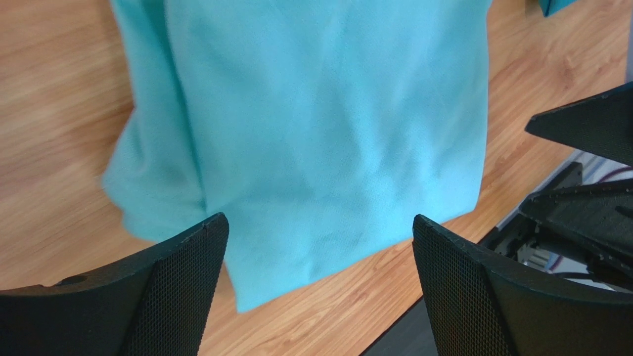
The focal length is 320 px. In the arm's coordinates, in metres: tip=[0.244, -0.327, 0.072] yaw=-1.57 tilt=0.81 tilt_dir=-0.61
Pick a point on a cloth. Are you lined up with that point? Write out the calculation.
Cloth: at (304, 130)
Spot straight below the gripper: (278, 196)
Error right in the image ≈ 0.016 m
Error up in the image ≈ 0.038 m
Image right, in the arm's axes = (cos(yaw), sin(yaw)) = (cos(-1.57), sin(-1.57)) = (0.001, -1.000)
Image up, in the arm's axes = (-sin(yaw), cos(yaw)) = (1.000, 0.001)
Move = error right × image right + error up × image up = 0.016 × (0.001, -1.000) + 0.038 × (1.000, 0.001) = (0.038, -0.016) m
Goal = tip + move = (0.244, -0.327) + (0.038, -0.016) = (0.282, -0.343) m
Length of the move = √(0.038² + (-0.016)²) = 0.041 m
Lined up (within 0.02 m)? 0.041 ≥ 0.02, so no
